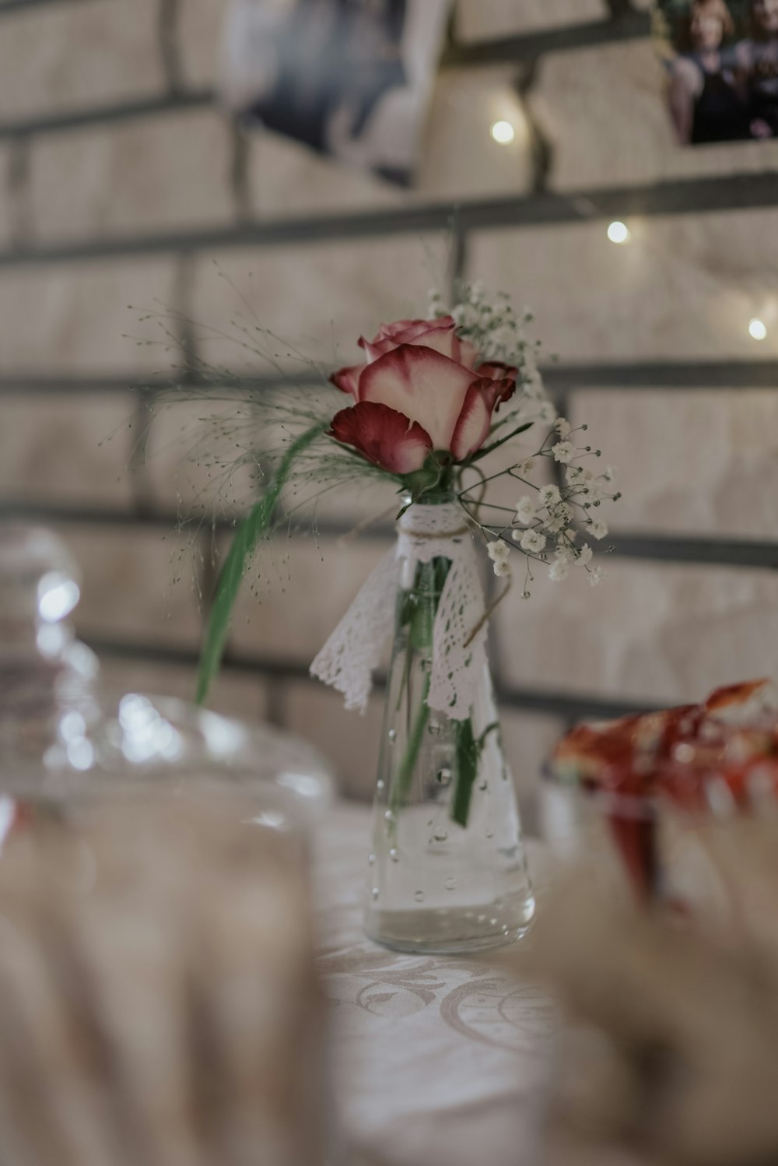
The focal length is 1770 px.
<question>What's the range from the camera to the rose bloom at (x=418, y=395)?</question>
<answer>53.0 cm</answer>
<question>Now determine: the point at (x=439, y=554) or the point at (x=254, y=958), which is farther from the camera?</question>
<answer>the point at (x=439, y=554)</answer>
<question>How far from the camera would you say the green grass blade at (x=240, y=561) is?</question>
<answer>61.3 cm</answer>
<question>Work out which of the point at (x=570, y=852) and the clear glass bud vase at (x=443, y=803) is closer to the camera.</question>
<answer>the point at (x=570, y=852)</answer>
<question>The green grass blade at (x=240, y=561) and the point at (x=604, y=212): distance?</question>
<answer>19.7 cm</answer>
